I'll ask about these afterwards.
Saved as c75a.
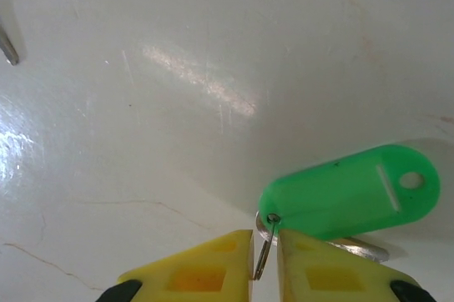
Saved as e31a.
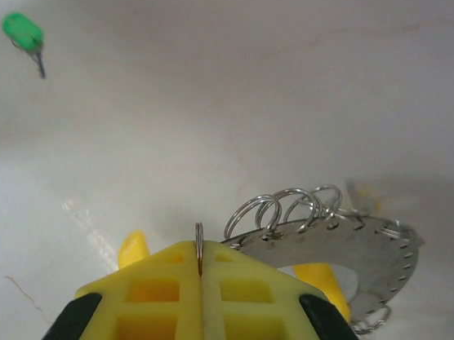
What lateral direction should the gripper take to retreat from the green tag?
Right
